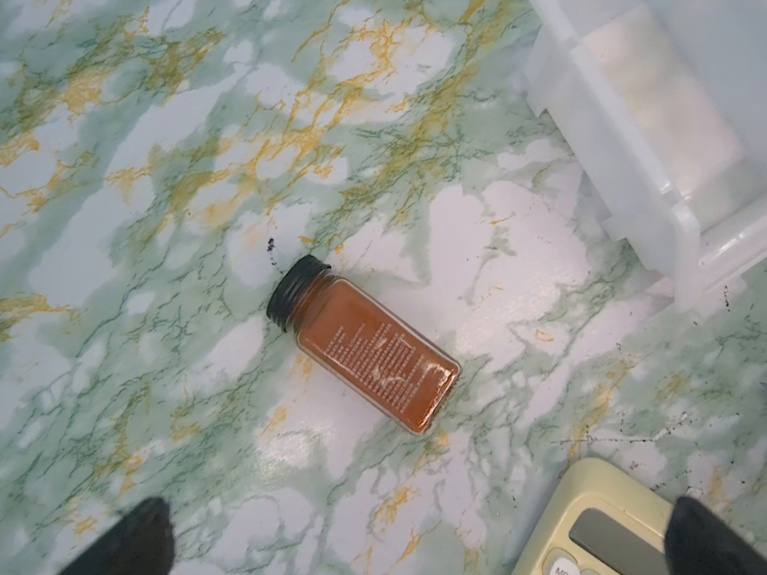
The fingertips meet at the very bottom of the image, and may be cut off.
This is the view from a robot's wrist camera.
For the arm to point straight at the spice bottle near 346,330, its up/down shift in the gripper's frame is 0.073 metres down.
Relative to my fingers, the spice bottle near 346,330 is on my left.
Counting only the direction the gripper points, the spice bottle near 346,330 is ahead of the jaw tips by 0.157 metres.
